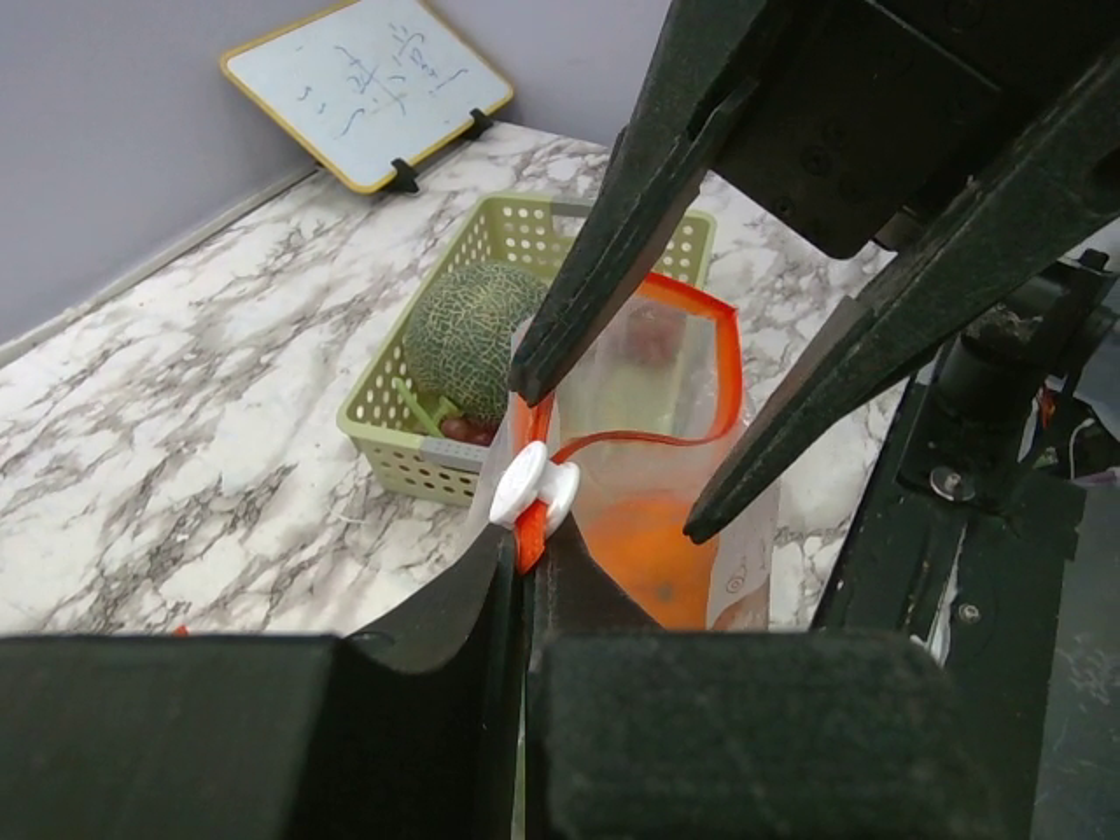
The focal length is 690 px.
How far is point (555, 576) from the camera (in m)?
0.10
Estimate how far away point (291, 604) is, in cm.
43.9
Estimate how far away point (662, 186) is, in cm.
11.1
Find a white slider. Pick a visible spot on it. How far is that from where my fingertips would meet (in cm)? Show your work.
Where the fingertips would meet: at (533, 514), depth ≈ 14.9 cm
White slider: at (531, 480), depth ≈ 11.6 cm
Forward = object depth - fingertip depth = 11.6 - 14.9 = -3.3 cm
Right of the fingertips ≈ 0.1 cm
Down from the fingertips ≈ -1.0 cm
Distance = √(forward² + right² + down²) = √((-3.3)² + 0.1² + (-1.0)²) = 3.4 cm
